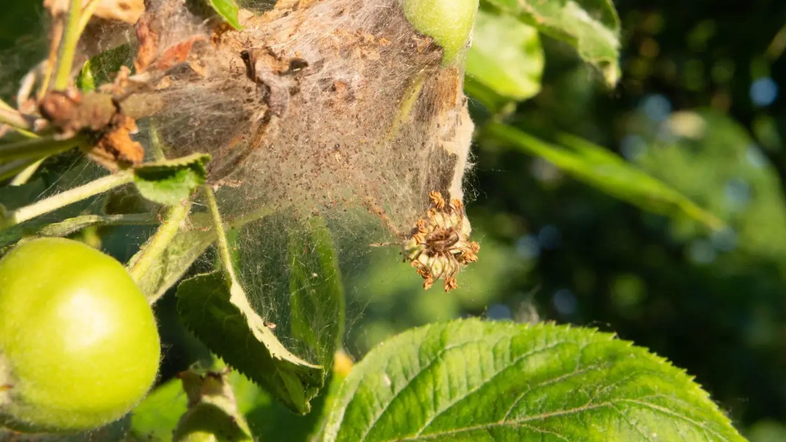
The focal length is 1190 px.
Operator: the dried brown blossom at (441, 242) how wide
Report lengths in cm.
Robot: ~1.3 cm
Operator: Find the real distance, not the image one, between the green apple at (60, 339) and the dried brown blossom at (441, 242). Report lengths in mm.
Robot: ~74 mm
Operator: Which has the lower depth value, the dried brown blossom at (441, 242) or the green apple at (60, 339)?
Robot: the green apple
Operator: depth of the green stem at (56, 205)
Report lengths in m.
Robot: ~0.200 m
